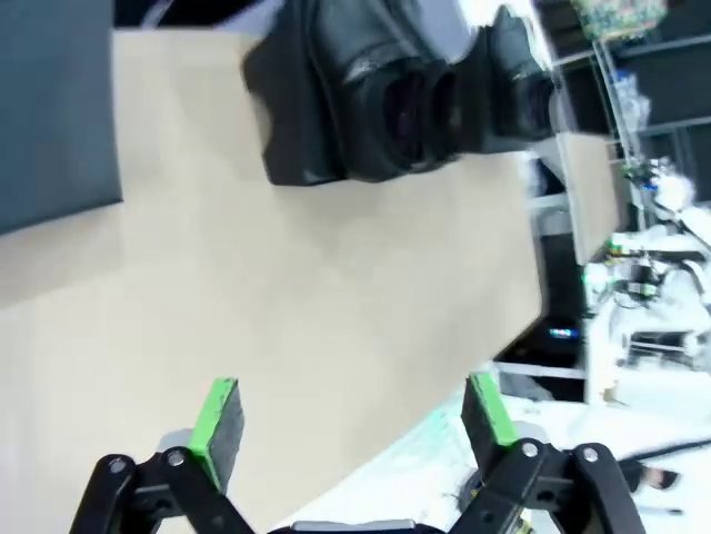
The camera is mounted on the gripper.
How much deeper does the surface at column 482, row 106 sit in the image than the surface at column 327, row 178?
about 8.9 inches

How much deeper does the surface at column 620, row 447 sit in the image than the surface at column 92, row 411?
about 12.2 inches

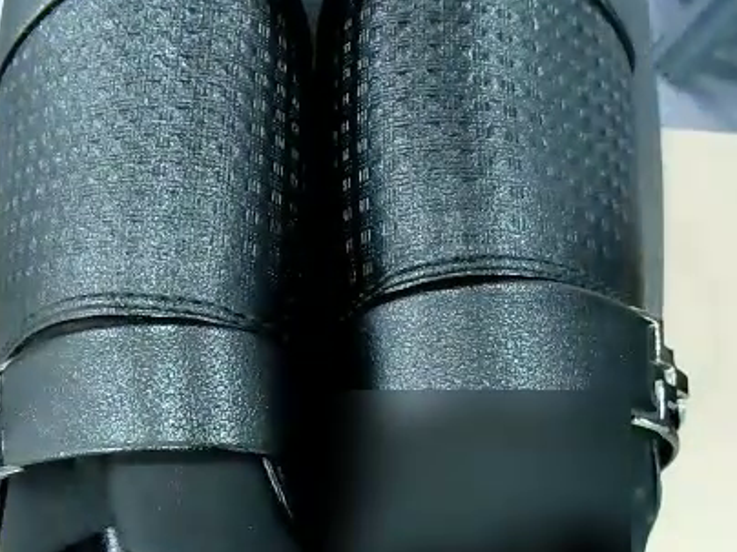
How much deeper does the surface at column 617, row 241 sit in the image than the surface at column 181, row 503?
about 0.8 inches

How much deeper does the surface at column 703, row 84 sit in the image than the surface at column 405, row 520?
about 43.3 inches

